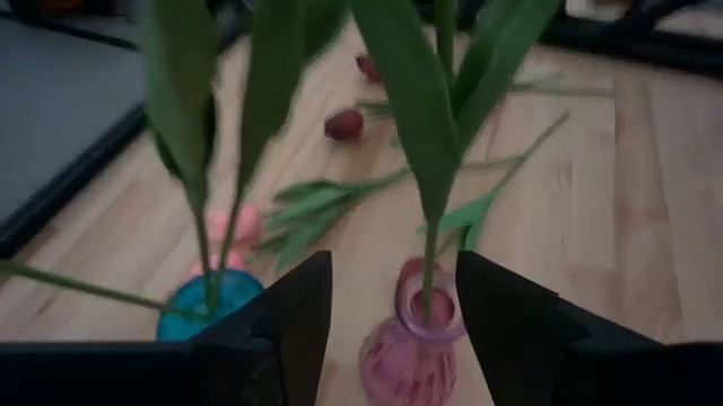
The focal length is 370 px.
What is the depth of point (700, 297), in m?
0.311
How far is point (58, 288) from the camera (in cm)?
31.9
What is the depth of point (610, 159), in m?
0.402
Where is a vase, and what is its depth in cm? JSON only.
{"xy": [242, 287], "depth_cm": 22.7}
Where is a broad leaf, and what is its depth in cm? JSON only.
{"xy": [408, 65], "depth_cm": 9.3}
